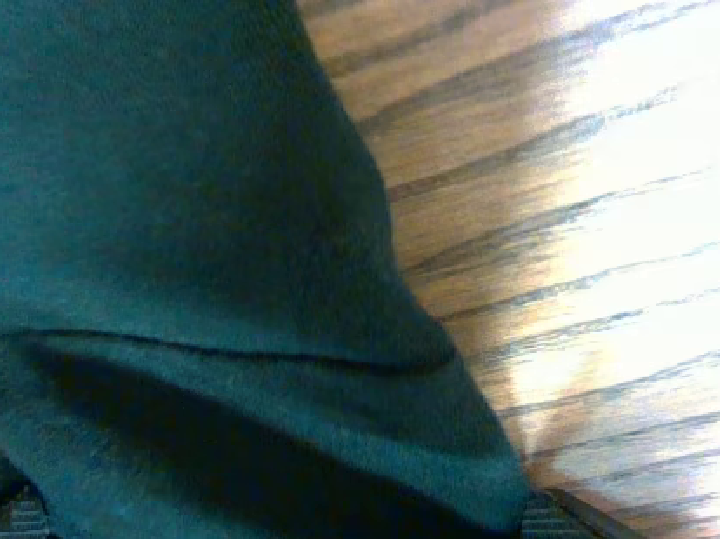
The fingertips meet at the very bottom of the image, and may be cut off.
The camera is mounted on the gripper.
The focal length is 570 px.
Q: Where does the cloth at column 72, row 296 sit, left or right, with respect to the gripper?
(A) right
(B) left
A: B
